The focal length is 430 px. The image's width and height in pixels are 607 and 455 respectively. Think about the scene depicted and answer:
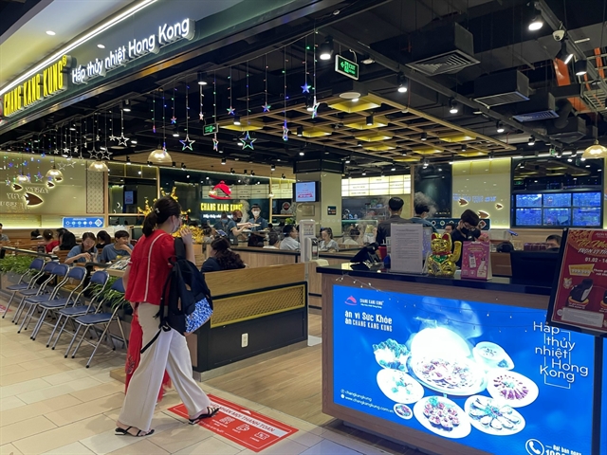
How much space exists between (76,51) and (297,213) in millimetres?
7902

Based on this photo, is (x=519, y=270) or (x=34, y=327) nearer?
(x=519, y=270)

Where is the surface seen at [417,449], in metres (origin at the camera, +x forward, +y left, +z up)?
(2.83, -0.76, -1.47)

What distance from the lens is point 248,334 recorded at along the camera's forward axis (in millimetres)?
4559

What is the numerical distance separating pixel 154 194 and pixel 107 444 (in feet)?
48.5

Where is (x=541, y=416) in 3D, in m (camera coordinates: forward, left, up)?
(2.27, -1.26, -1.00)

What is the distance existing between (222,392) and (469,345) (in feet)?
7.56

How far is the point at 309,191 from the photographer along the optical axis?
12609 millimetres

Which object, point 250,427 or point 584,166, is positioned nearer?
point 250,427

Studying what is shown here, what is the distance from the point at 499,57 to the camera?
6.38 metres

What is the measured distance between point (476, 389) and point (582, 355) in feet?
1.94

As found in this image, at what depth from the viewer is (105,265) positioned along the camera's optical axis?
5.62 meters

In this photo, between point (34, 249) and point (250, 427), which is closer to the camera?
point (250, 427)

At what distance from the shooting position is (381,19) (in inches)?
218

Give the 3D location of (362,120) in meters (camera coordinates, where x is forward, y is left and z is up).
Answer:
(7.75, -1.07, 1.93)

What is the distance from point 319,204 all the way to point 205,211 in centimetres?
887

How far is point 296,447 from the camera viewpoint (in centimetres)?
291

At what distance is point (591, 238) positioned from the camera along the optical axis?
1986 millimetres

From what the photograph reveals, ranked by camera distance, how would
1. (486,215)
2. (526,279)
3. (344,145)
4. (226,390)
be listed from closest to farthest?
1. (526,279)
2. (226,390)
3. (344,145)
4. (486,215)

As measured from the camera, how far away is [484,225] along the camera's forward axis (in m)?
10.5

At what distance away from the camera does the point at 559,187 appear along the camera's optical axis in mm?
12469

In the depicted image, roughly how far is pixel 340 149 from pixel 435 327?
936 centimetres

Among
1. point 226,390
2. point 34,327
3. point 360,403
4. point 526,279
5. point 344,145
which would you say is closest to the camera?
point 526,279
